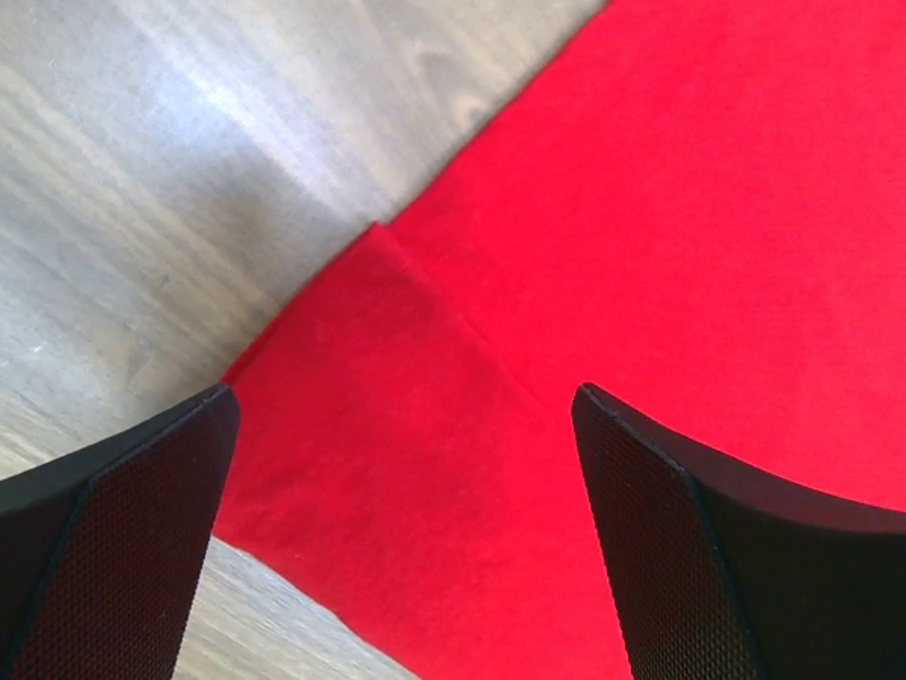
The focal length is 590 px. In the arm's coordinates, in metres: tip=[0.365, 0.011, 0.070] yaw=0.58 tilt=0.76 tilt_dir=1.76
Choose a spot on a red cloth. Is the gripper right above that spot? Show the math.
Red cloth: at (672, 227)
Going straight down, the gripper lands at: (354, 353)
Offset right in the image ≈ 0.127 m
Offset up in the image ≈ 0.040 m
Image right, in the arm's axes = (cos(yaw), sin(yaw)) = (cos(0.58), sin(0.58)) = (0.836, 0.548)
Image up, in the arm's axes = (-sin(yaw), cos(yaw)) = (-0.548, 0.836)
Move = offset right · image right + offset up · image up = 0.127 · (0.836, 0.548) + 0.040 · (-0.548, 0.836) = (0.084, 0.103) m
Goal = tip + move = (0.365, 0.011) + (0.084, 0.103) = (0.449, 0.114) m
Length of the move = √(0.084² + 0.103²) = 0.133 m
Lined up (within 0.02 m)? 0.133 ≥ 0.02, so no
